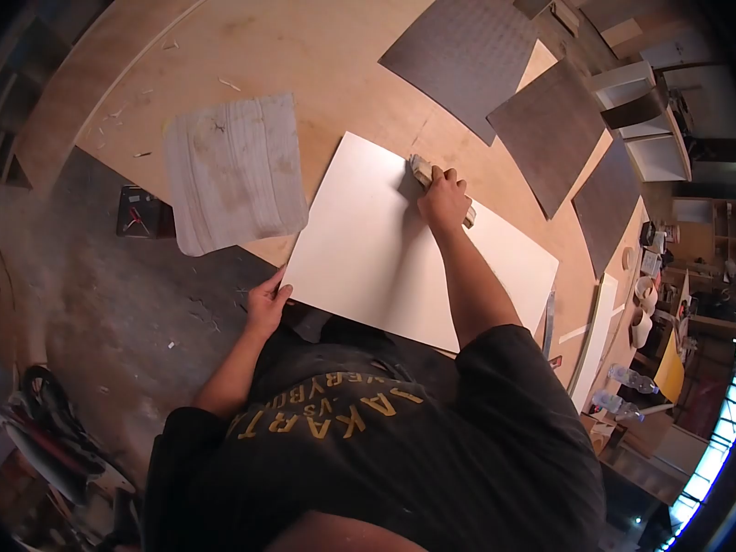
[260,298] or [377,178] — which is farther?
[377,178]

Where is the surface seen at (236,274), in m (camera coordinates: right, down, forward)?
(-0.639, -0.009, 1.275)

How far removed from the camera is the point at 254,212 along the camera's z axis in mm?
249

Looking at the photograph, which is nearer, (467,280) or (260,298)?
(467,280)

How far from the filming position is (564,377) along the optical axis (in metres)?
0.877

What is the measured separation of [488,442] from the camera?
19.4 cm

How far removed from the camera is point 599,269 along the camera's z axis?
0.873 meters

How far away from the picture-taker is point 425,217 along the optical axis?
0.535 meters

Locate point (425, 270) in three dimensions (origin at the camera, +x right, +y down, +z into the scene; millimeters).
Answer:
(129, -12, 629)

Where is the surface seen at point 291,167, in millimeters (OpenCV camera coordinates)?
(-74, -105, 253)

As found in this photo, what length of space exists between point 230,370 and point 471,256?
1.460 feet

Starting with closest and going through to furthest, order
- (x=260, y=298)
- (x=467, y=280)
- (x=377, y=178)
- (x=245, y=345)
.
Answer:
(x=467, y=280) → (x=245, y=345) → (x=260, y=298) → (x=377, y=178)

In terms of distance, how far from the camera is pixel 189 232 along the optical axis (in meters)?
0.228

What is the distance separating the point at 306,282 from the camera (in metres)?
0.562

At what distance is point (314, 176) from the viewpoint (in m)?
0.547

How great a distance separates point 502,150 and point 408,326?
543mm

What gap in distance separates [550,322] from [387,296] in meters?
0.607

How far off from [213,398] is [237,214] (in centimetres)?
30.8

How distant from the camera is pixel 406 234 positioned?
0.608 meters

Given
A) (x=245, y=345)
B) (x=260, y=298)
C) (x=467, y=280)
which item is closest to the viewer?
(x=467, y=280)

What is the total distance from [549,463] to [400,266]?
19.49 inches

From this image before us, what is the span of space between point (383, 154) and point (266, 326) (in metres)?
0.426
